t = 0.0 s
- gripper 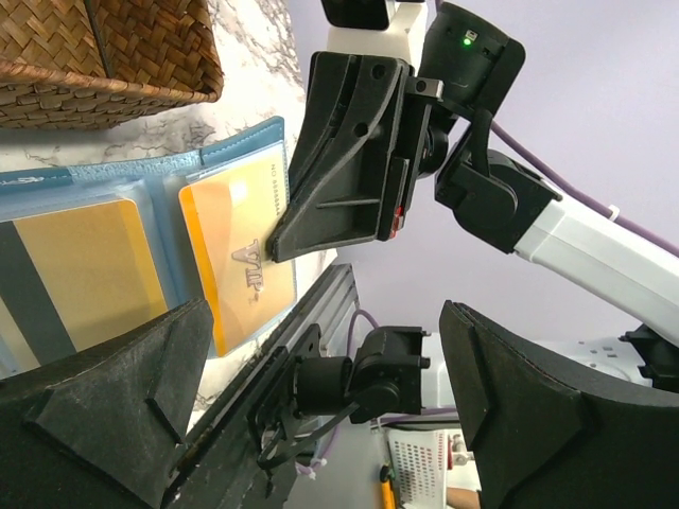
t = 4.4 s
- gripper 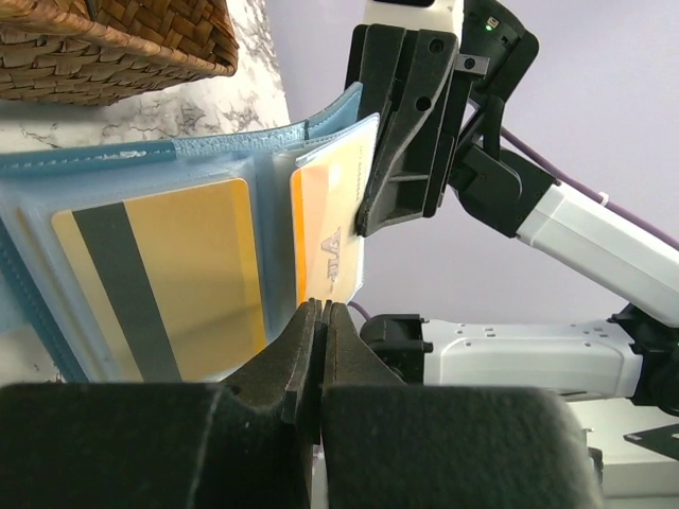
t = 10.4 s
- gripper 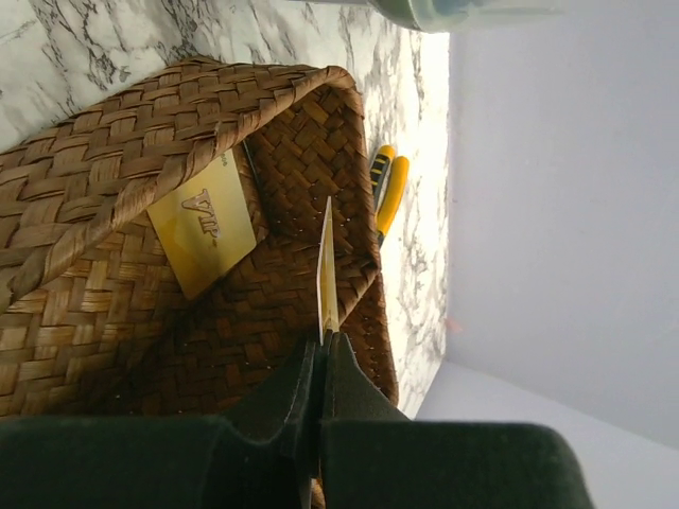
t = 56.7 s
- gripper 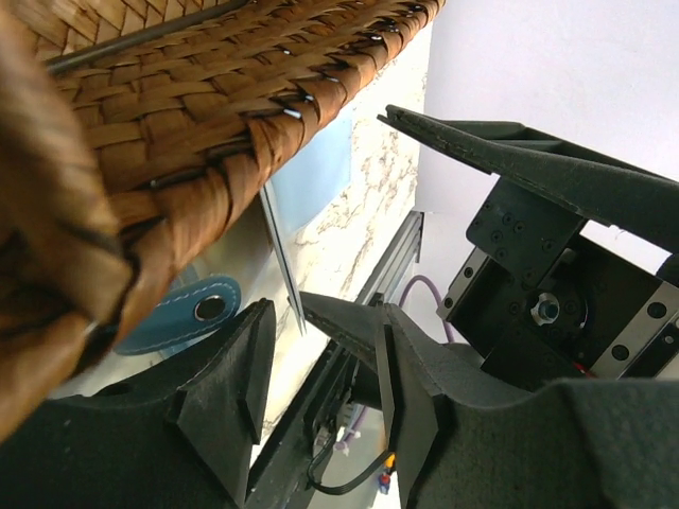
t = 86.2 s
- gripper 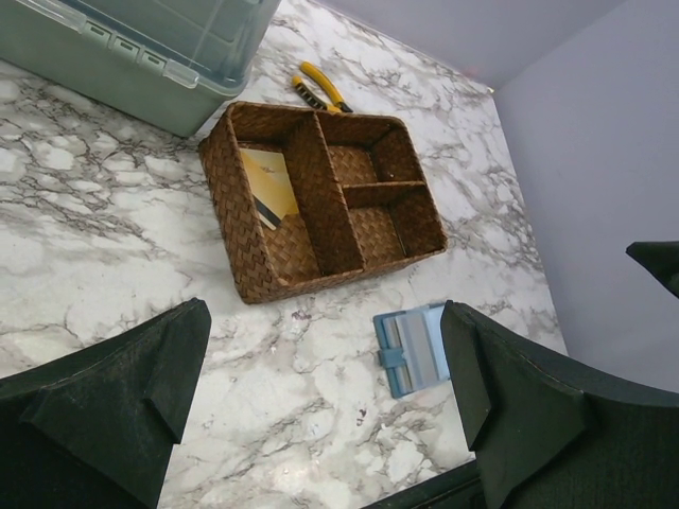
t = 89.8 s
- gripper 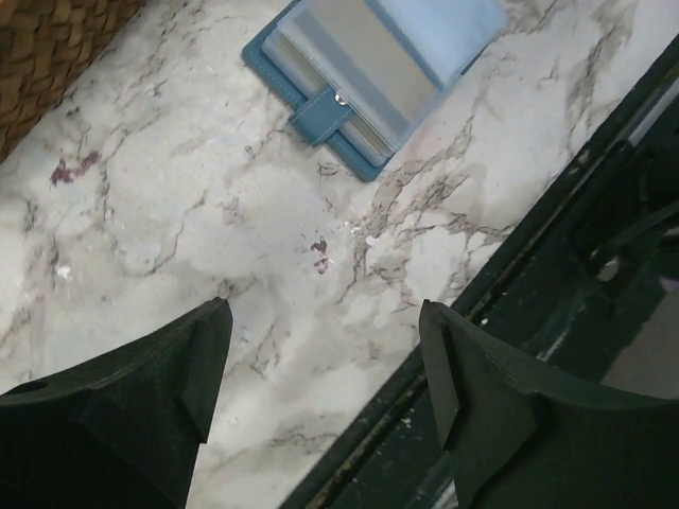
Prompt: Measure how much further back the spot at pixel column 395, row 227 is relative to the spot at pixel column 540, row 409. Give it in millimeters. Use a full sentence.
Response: Depth-wise, the spot at pixel column 395, row 227 exceeds the spot at pixel column 540, row 409 by 204mm.

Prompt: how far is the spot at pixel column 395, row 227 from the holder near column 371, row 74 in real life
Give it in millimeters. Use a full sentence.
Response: From the holder near column 371, row 74 to the spot at pixel column 395, row 227 it is 92mm.

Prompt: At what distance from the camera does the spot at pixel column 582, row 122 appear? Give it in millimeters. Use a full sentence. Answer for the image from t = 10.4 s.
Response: Seen from the camera, the spot at pixel column 582, row 122 lies at a depth of 433mm.

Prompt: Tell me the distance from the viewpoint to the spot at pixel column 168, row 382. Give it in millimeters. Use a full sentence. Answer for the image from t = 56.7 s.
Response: From the lens, the spot at pixel column 168, row 382 is about 78mm away.

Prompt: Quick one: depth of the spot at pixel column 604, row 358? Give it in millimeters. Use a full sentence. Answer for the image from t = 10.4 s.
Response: The distance between the lens and the spot at pixel column 604, row 358 is 655mm.

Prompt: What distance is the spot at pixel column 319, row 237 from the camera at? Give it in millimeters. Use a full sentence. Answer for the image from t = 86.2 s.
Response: The spot at pixel column 319, row 237 is at a depth of 485mm.

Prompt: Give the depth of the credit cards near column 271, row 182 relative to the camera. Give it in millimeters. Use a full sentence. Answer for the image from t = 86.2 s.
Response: The z-distance from the camera to the credit cards near column 271, row 182 is 486mm.

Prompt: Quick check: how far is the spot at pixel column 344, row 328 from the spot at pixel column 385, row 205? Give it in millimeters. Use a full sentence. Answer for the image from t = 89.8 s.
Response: The segment joining the spot at pixel column 344, row 328 and the spot at pixel column 385, row 205 has a length of 81mm.

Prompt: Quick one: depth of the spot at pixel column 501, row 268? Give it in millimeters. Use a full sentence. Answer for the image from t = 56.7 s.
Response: The scene depth at the spot at pixel column 501, row 268 is 215mm.

